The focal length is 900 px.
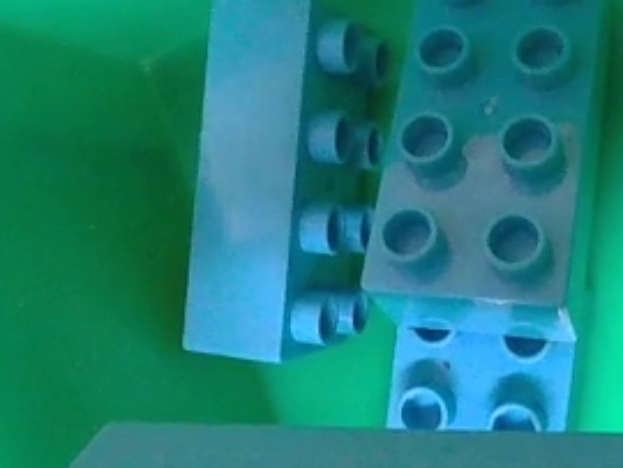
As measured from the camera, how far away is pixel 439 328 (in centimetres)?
15.5

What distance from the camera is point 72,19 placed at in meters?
0.169

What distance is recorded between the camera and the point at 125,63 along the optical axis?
0.633ft

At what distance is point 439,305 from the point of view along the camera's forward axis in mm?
138

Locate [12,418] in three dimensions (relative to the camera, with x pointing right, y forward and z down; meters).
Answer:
(-0.041, 0.129, 0.025)

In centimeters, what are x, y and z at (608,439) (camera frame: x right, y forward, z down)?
(2.6, 7.8, 1.8)

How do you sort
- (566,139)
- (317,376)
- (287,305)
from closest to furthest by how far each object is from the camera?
(566,139) → (287,305) → (317,376)

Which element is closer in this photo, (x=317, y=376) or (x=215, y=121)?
(x=215, y=121)

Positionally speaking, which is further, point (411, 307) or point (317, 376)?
point (317, 376)

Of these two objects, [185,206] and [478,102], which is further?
[185,206]

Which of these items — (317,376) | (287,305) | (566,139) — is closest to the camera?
(566,139)

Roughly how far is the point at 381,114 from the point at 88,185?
0.055 meters

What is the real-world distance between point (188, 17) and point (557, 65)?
8.2 centimetres

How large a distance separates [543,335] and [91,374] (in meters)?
0.072

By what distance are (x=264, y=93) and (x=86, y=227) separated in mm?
38

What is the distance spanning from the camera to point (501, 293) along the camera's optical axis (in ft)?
0.427

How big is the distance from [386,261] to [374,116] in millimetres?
46

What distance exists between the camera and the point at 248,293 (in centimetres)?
15.6

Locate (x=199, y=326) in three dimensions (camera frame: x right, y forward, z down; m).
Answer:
(-0.019, 0.160, 0.016)

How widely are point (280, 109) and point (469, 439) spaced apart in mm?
85

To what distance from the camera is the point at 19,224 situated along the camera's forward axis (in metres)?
0.146

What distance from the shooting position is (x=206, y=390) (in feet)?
0.559

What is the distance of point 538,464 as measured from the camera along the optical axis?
76 millimetres
